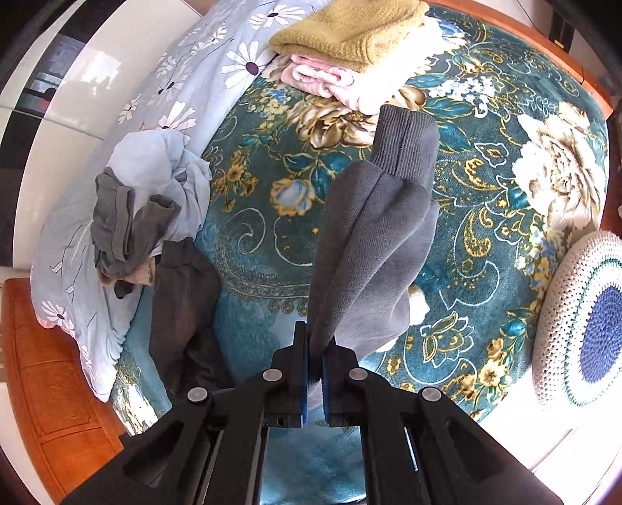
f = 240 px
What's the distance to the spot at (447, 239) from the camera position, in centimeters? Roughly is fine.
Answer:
30 cm, roughly.
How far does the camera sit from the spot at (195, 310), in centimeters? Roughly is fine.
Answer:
Around 42 cm.
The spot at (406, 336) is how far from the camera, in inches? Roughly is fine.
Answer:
That's 13 in.
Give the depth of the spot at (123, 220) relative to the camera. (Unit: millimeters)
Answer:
I'd estimate 402 mm.
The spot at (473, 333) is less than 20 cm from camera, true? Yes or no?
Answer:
No
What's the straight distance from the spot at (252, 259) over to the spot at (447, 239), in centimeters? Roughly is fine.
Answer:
Estimated: 33 cm.
